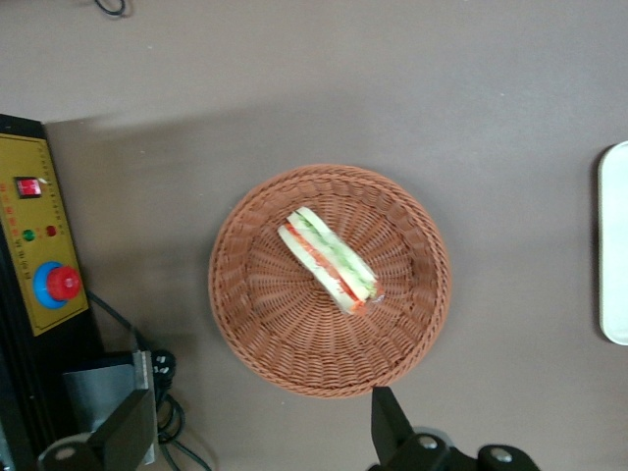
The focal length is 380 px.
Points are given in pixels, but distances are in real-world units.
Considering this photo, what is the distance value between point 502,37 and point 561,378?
17.93 inches

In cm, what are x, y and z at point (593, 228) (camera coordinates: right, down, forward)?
(35.7, -1.6, 48.8)

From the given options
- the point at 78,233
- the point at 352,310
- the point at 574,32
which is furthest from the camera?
the point at 78,233

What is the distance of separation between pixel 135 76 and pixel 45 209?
7.97 inches

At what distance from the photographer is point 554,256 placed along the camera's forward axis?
1.629 feet

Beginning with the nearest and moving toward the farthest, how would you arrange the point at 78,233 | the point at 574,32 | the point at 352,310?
1. the point at 352,310
2. the point at 574,32
3. the point at 78,233

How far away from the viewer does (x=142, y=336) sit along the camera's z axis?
0.54m

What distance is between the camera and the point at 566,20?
0.45 metres

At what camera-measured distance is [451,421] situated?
21.30 inches

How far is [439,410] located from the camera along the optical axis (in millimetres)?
539

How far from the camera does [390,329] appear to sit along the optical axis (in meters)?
0.51

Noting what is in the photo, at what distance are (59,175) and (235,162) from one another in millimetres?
242

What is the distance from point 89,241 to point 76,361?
15.9 centimetres

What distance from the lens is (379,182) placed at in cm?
43.8

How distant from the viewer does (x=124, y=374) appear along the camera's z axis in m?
0.48

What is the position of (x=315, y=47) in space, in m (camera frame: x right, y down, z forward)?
(-0.001, -0.239, 0.471)

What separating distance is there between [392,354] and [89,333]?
0.41 m

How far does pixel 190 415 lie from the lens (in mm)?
561

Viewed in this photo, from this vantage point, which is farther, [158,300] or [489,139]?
[158,300]

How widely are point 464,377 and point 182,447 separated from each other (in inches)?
16.77

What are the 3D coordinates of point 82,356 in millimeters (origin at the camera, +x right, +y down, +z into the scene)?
(-311, 155, 503)

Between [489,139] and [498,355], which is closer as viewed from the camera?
[489,139]

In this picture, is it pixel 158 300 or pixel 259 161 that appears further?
pixel 158 300
